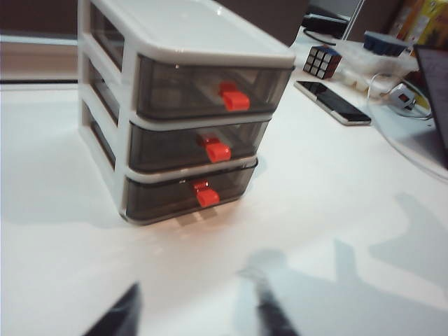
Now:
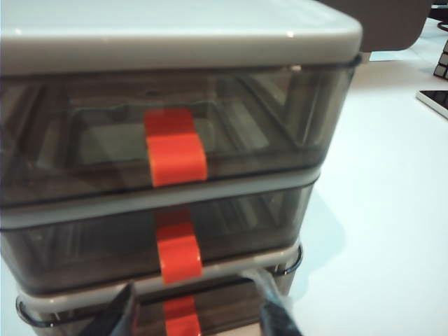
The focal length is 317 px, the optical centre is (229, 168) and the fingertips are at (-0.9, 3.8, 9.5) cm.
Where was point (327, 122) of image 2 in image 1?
[276, 93]
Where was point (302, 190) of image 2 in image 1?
[262, 124]
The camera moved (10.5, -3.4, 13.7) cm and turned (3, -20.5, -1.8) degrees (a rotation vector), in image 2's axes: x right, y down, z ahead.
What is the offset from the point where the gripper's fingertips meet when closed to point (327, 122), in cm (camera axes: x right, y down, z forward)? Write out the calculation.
In image 1: (276, 93)
Lens distortion: small
Without the rotation = (276, 93) rotated by (-3, 20.5, 1.8) degrees = (405, 106)
Shift in x = 405 − 327 = 78 px
Pixels from centre = 405 − 229 = 176 px
Depth = (focal length × move right − pixels from centre × move ahead) ÷ shift = (317 × 10.5 − 176 × 13.7) ÷ 78 = (3328.5 − 2411.2) ÷ 78 = 917.3 ÷ 78 = 11.8 cm
Right of the camera = (x − centre x) × depth ÷ focal length = (327 − 229) × 11.8 ÷ 317 = 3.6 cm
Down from the camera = (y − centre y) × depth ÷ focal length = (122 − 168) × 11.8 ÷ 317 = -1.7 cm
Offset = (right, down, depth) − fingertips = (3.6, -1.7, 11.8) − (-0.9, 3.8, 9.5) = (4.5, -5.5, 2.3) cm
Between the fingers? no
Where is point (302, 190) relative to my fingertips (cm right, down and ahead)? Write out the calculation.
In image 1: (262, 124)
Lens distortion: small
Without the rotation = (262, 124) rotated by (-3, 20.5, 1.8) degrees = (387, 140)
Shift in x = 387 − 302 = 85 px
Pixels from centre = 387 − 229 = 158 px
Depth = (focal length × move right − pixels from centre × move ahead) ÷ shift = (317 × 10.5 − 158 × 13.7) ÷ 85 = (3328.5 − 2164.6) ÷ 85 = 1163.9 ÷ 85 = 13.7 cm
Right of the camera = (x − centre x) × depth ÷ focal length = (302 − 229) × 13.7 ÷ 317 = 3.2 cm
Down from the camera = (y − centre y) × depth ÷ focal length = (190 − 168) × 13.7 ÷ 317 = 1.0 cm
Offset = (right, down, depth) − fingertips = (3.2, 1.0, 13.7) − (-0.9, 3.8, 9.5) = (4.1, -2.8, 4.2) cm
Between the fingers? no
